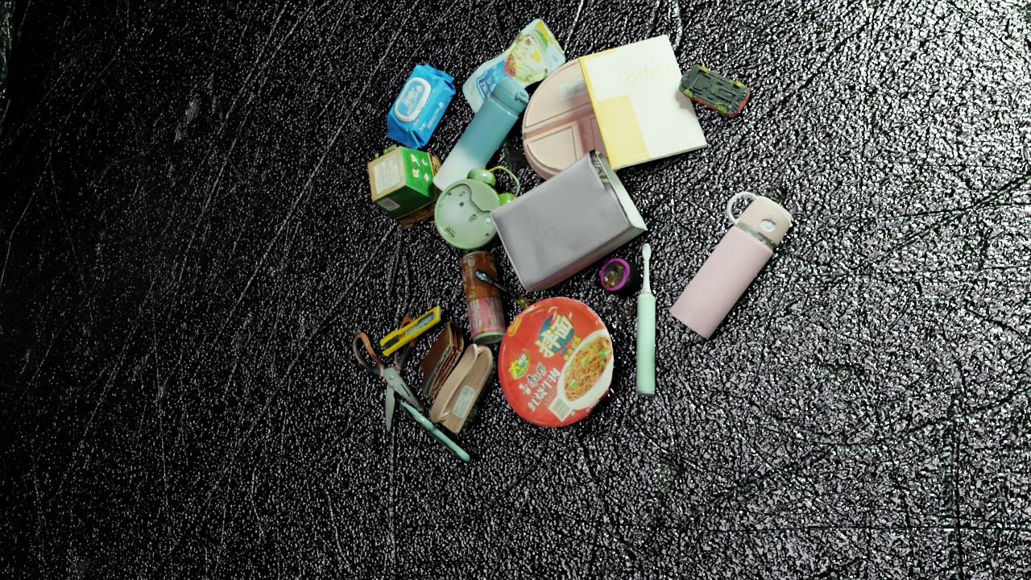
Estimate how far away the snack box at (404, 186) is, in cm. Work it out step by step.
Opposite edges: (403, 146), (403, 226)
Physical size parallel to the image plane ≈ 14.4 cm
Size in pixels = 226 − 146 = 80 px
Focal length ≈ 740 px
Depth = focal length × physical size ÷ size in pixels = 740 × 14.4 ÷ 80 = 133.2 cm
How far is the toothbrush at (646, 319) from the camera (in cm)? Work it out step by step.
Opposite edges: (648, 244), (645, 396)
Physical size parallel to the image plane ≈ 22.1 cm
Size in pixels = √((648 − 645)² + (396 − 244)²) = 152 px
Depth = focal length × physical size ÷ size in pixels = 740 × 22.1 ÷ 152 = 107.6 cm
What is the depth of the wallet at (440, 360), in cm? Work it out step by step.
Opposite edges: (460, 328), (421, 390)
Physical size parallel to the image plane ≈ 12.2 cm
Size in pixels = √((460 − 421)² + (390 − 328)²) = 73 px
Depth = focal length × physical size ÷ size in pixels = 740 × 12.2 ÷ 73 = 123.7 cm
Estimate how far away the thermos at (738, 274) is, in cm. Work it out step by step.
Opposite edges: (769, 198), (686, 327)
Physical size parallel to the image plane ≈ 20.6 cm
Size in pixels = √((769 − 686)² + (327 − 198)²) = 153 px
Depth = focal length × physical size ÷ size in pixels = 740 × 20.6 ÷ 153 = 99.6 cm
